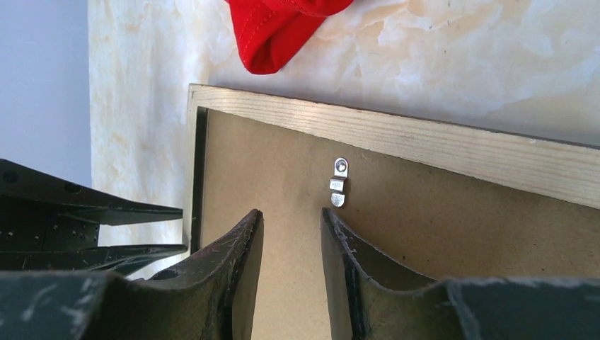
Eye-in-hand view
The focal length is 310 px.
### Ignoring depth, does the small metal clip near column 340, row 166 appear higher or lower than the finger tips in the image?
higher

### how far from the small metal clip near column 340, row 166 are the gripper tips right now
~33 mm

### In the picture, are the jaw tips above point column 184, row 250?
yes

